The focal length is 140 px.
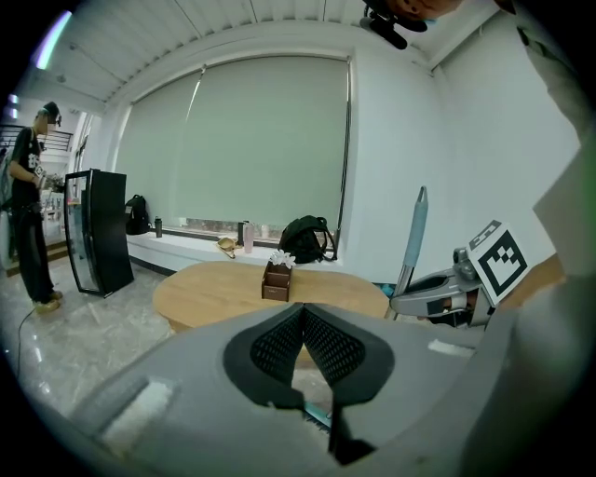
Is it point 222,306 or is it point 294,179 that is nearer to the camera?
point 222,306

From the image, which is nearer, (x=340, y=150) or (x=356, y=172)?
(x=356, y=172)

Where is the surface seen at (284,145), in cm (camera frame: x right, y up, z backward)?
(-13.4, 78.2, -109.4)

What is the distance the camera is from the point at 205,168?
113.4 cm

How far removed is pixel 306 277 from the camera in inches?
27.61

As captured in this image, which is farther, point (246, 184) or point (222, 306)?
point (246, 184)

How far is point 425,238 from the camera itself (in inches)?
39.61

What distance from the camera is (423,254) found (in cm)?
103.3

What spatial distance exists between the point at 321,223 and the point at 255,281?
0.66m

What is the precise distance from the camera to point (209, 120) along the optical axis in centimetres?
103.6

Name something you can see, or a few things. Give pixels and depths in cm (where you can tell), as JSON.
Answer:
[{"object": "black cabinet", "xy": [102, 238]}, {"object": "standing person", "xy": [29, 214]}, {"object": "brown box", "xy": [276, 279], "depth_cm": 52.5}]

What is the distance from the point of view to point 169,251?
42.64 inches

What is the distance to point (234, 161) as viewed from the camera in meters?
1.12

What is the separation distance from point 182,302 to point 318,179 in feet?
3.91

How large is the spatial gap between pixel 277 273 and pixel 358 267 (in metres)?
0.76

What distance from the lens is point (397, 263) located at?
1051 mm

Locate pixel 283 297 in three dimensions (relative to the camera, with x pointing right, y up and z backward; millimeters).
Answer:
(-60, -226, -489)

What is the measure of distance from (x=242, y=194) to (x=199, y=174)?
52.3 centimetres
